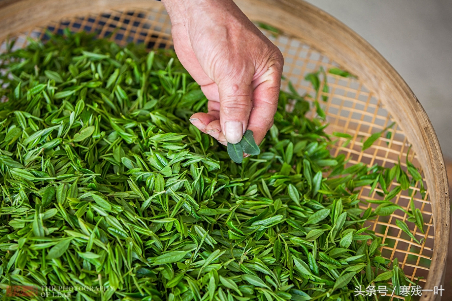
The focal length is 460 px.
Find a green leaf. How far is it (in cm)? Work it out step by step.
Pixel: (170, 257)
Edge pixels: (153, 262), (188, 252)
Apparent size = sqrt((188 - 153)^2 + (262 - 252)^2) = 36 px
Physical size ≈ 3.1 cm
Depth = focal length * physical size / apparent size = 460 * 3.1 / 36 = 39.6 cm
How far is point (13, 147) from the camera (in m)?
0.459
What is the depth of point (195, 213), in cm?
41.7
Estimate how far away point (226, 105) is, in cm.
40.0
